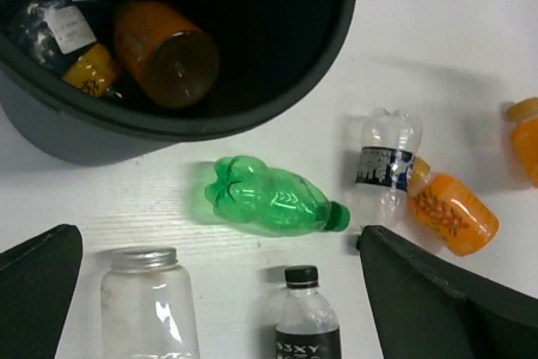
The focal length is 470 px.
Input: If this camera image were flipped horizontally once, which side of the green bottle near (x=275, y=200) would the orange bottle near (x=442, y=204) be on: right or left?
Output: left
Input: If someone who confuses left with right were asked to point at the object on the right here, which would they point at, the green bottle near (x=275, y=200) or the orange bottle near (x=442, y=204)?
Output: the green bottle
